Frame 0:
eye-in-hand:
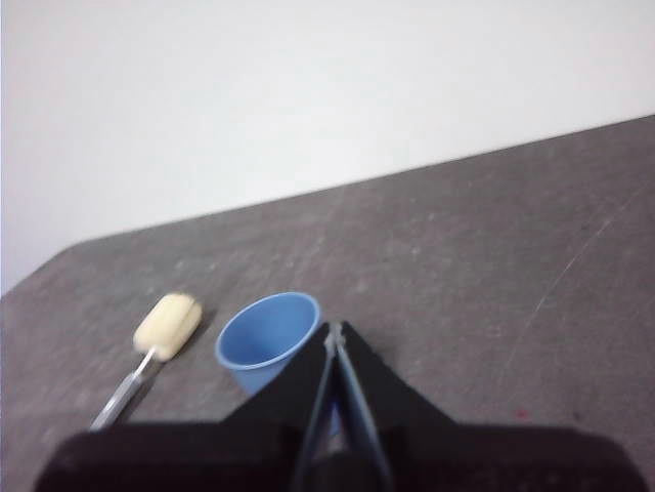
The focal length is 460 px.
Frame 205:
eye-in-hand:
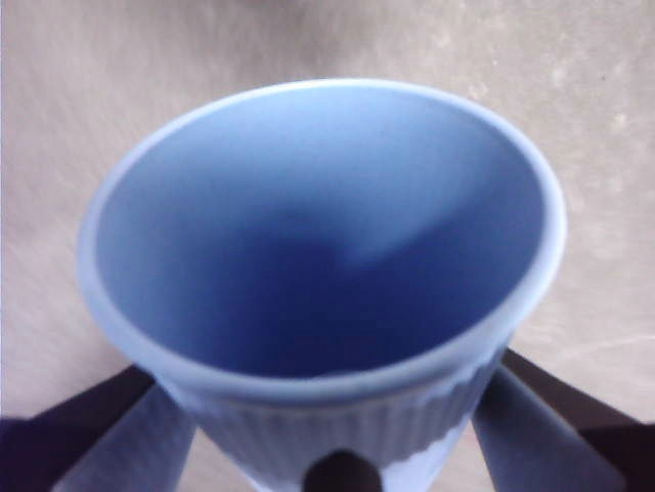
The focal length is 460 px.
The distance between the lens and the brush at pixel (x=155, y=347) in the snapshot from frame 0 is 0.530 m.
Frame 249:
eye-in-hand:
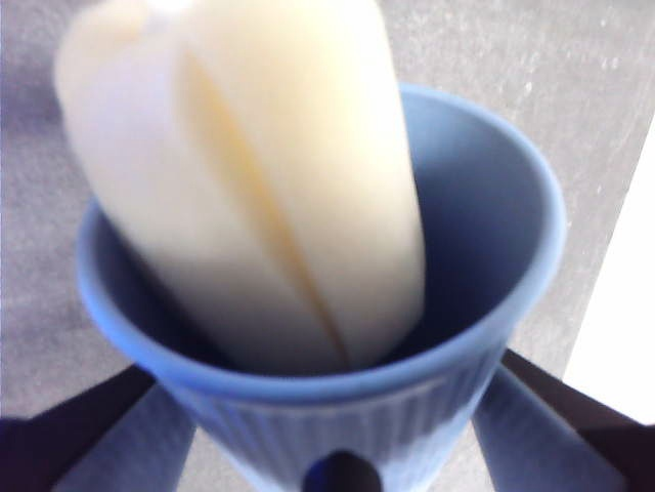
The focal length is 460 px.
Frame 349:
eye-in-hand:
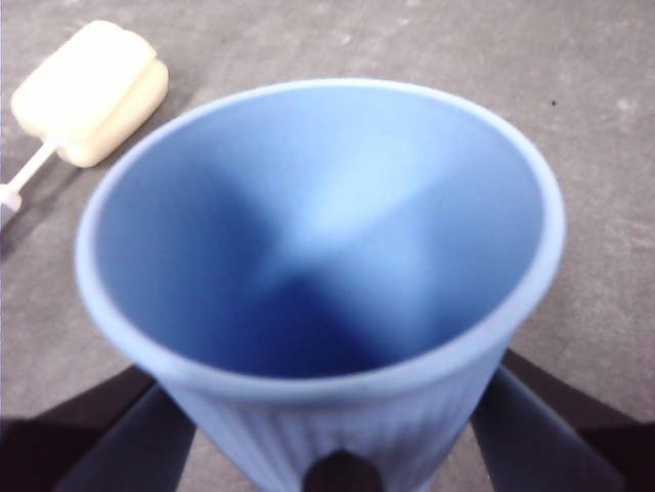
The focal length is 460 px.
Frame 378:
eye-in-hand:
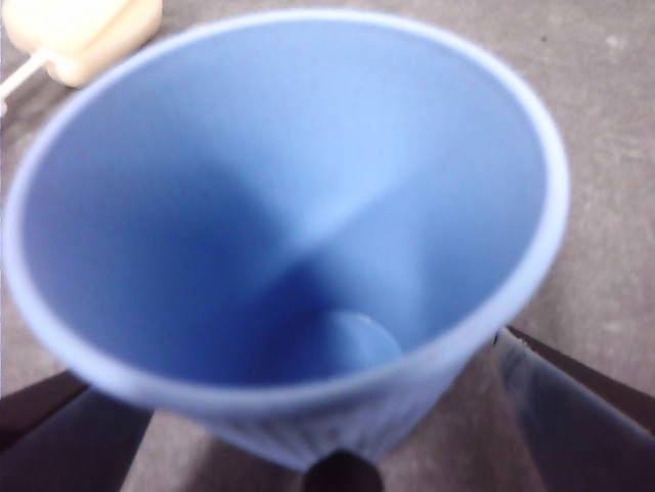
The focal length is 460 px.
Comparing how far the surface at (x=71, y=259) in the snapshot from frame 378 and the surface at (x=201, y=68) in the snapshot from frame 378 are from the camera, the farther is the surface at (x=201, y=68) in the snapshot from frame 378.
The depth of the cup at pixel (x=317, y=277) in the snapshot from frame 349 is 0.130 m.
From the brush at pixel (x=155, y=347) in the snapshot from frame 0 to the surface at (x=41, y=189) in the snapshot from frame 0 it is 0.644 m.
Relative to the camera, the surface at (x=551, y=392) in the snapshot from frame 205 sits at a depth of 0.093 m.
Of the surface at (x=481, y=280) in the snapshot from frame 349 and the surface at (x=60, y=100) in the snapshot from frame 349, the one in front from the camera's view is the surface at (x=481, y=280) in the snapshot from frame 349.
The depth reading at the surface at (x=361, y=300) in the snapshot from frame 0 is 0.520 m.
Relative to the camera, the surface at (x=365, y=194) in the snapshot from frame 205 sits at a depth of 0.117 m.
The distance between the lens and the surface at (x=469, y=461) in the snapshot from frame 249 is 0.575 m.
